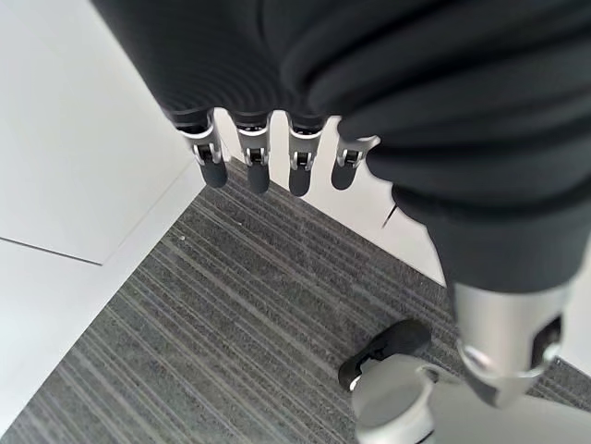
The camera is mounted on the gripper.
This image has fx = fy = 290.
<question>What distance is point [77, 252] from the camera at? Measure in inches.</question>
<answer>19.6</answer>
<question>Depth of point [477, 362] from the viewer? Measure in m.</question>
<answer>0.064</answer>
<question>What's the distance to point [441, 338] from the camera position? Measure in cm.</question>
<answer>54.6</answer>
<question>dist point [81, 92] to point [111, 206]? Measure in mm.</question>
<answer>196</answer>
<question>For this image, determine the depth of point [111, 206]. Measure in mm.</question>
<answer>496</answer>
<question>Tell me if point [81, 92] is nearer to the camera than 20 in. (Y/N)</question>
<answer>Y</answer>
